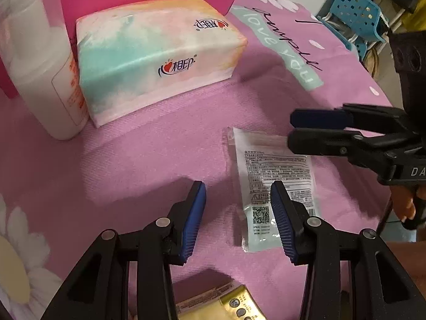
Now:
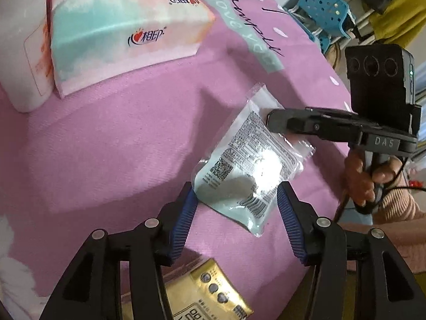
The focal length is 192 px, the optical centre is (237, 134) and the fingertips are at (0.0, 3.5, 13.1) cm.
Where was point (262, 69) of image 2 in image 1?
[300, 87]
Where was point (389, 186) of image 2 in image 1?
out of view
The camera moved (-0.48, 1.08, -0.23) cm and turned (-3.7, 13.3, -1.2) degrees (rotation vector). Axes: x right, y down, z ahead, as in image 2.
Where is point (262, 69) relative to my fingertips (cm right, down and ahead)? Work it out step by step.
In image 1: (300, 87)
Lens distortion: small
Corrected for the turn = (300, 87) rotated by (3.7, -13.3, 1.2) degrees = (255, 77)
Disparity in y = 77 − 69 = 8 px, too small to triangulate
Depth ≈ 22.7 cm
Right of the camera ≈ 3.0 cm
Down from the camera ≈ -8.1 cm
From the fingertips = (right, down, depth) − fingertips = (3.0, -8.1, 22.7) − (0.0, 3.5, 13.1) = (3.0, -11.6, 9.6) cm
Is that point where the fingertips would close? no
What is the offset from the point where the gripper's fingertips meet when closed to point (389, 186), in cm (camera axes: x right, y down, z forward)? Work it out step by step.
In image 1: out of view, so can't triangulate
Depth ≈ 18.8 cm
Right of the camera ≈ 20.1 cm
Down from the camera ≈ 6.9 cm
From the fingertips = (right, down, depth) − fingertips = (20.1, 6.9, 18.8) − (0.0, 3.5, 13.1) = (20.1, 3.4, 5.7) cm
Is that point where the fingertips would close? no
